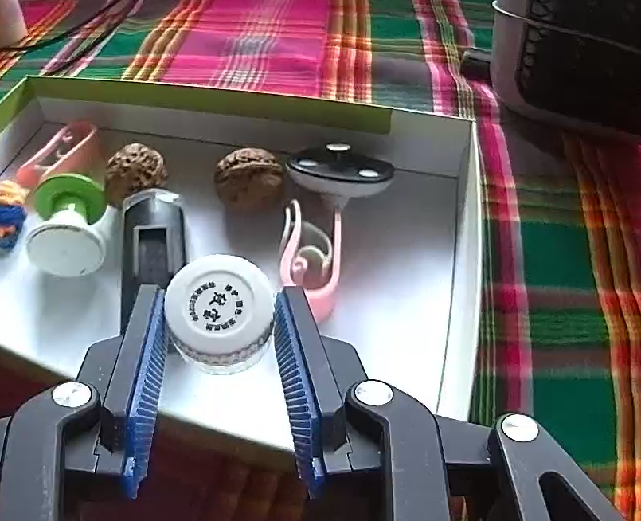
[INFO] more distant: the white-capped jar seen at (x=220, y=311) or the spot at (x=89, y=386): the white-capped jar seen at (x=220, y=311)
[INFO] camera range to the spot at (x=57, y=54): 12.1 inches
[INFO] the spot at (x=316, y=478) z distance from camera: 2.9 inches
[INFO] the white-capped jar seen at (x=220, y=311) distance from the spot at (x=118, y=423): 1.7 inches
